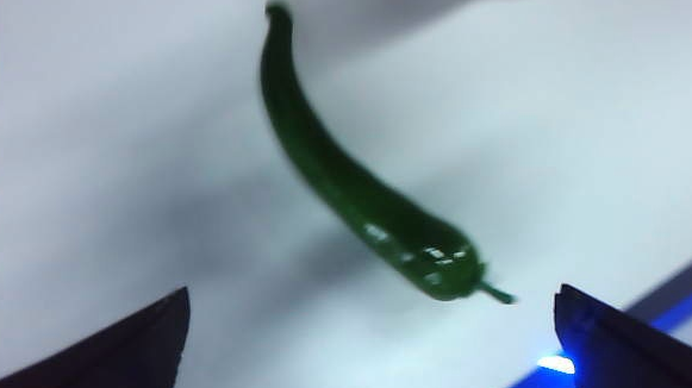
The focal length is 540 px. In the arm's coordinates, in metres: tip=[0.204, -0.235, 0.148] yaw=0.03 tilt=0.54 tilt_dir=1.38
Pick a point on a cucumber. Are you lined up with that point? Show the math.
Cucumber: at (360, 189)
Where the gripper would land: (342, 296)
Error right in the image ≈ 0.006 m
Error up in the image ≈ 0.046 m
Image right, in the arm's axes = (cos(yaw), sin(yaw)) = (cos(0.03), sin(0.03)) = (1.000, 0.030)
Image up, in the arm's axes = (-sin(yaw), cos(yaw)) = (-0.030, 1.000)
Move = error right × image right + error up × image up = 0.006 × (1.000, 0.030) + 0.046 × (-0.030, 1.000) = (0.005, 0.046) m
Goal = tip + move = (0.204, -0.235) + (0.005, 0.046) = (0.209, -0.189) m
Length of the move = √(0.005² + 0.046²) = 0.046 m
Lined up (within 0.02 m)? 0.046 ≥ 0.02, so no
